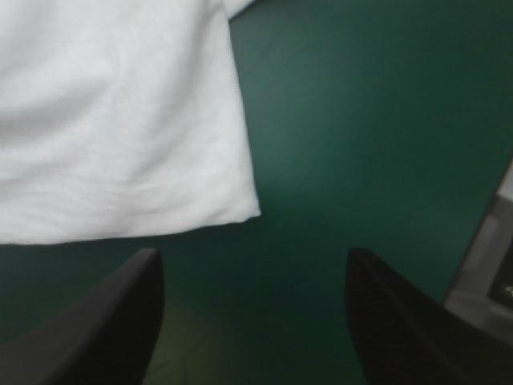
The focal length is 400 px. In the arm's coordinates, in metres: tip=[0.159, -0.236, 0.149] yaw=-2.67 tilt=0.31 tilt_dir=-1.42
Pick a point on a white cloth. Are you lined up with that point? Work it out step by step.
White cloth: at (123, 139)
Where the gripper would land: (240, 225)
Offset right in the image: about -0.052 m
Offset up in the image: about 0.043 m
Image right, in the arm's axes = (cos(yaw), sin(yaw)) = (cos(-2.67), sin(-2.67)) = (-0.891, -0.454)
Image up, in the arm's axes = (-sin(yaw), cos(yaw)) = (0.454, -0.891)
Move = offset right * image right + offset up * image up = -0.052 * (-0.891, -0.454) + 0.043 * (0.454, -0.891) = (0.066, -0.015) m
Goal = tip + move = (0.159, -0.236) + (0.066, -0.015) = (0.225, -0.251) m
Distance to move = sqrt(0.066^2 + (-0.015)^2) = 0.068 m
Lined up (within 0.02 m)? 0.068 >= 0.02, so no
